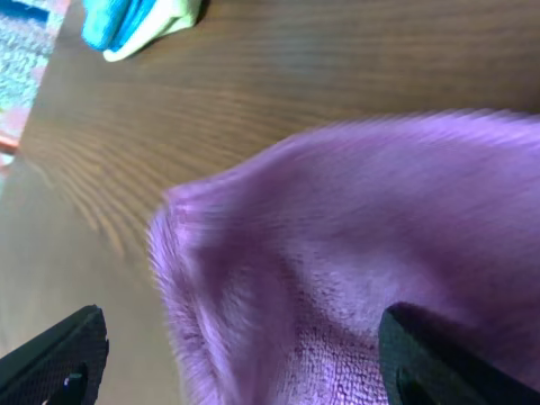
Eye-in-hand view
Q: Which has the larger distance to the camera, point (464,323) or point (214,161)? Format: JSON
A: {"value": "point (214,161)"}
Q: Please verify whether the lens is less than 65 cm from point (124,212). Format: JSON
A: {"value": true}
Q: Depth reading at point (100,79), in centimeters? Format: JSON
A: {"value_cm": 40.6}
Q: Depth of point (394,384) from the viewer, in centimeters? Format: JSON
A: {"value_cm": 8.7}
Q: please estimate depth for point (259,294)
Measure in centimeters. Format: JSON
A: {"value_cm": 14.8}
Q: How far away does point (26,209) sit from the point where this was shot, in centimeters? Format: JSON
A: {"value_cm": 48.1}
